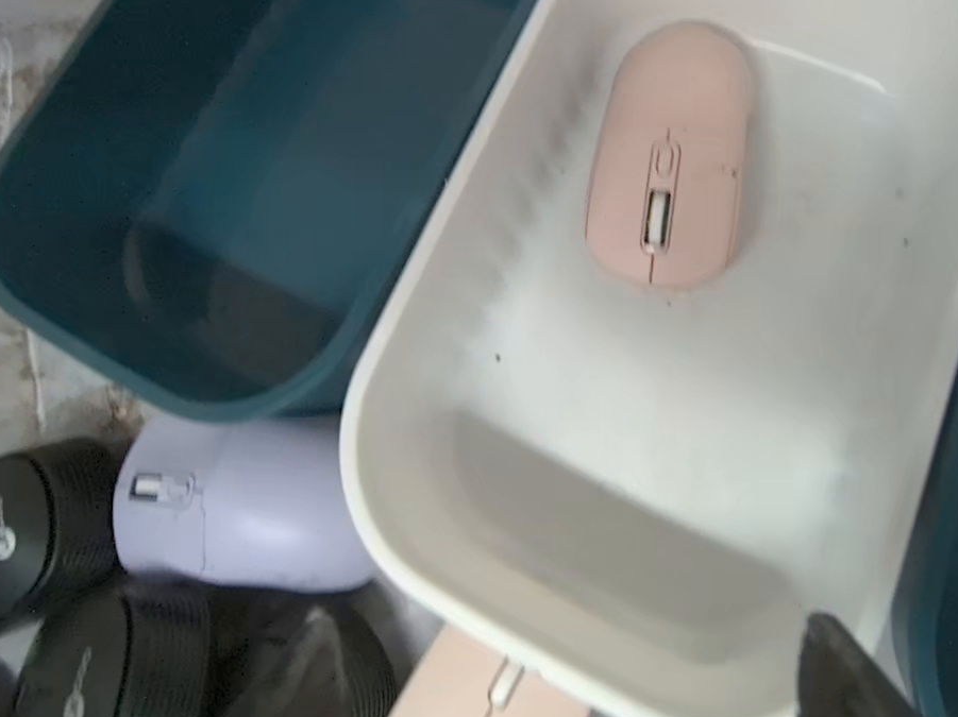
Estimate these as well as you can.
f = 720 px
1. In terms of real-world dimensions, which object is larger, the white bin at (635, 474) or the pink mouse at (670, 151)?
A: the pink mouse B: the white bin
B
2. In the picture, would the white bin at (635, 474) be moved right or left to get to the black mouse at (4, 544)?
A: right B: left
B
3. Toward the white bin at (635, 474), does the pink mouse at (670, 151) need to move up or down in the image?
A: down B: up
A
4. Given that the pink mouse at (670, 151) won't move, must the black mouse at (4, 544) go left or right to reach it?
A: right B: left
A
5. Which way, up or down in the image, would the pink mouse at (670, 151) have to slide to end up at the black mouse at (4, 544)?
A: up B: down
B
